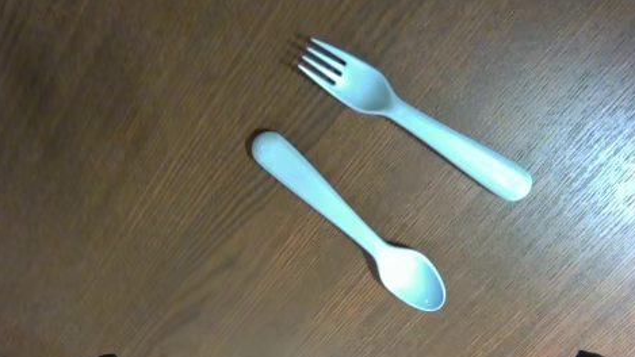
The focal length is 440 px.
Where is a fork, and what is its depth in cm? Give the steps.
Position in the image: (355, 83)
Edges: (306, 50), (524, 195)
Size in the image = sqrt((524 - 306)^2 + (195 - 50)^2) = 262 px
Real size: about 16.0 cm
Distance = focal length * real size / size in the image = 440 * 16.0 / 262 = 26.9 cm
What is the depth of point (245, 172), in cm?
27.4
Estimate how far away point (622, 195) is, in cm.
28.3
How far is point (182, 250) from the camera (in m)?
0.291
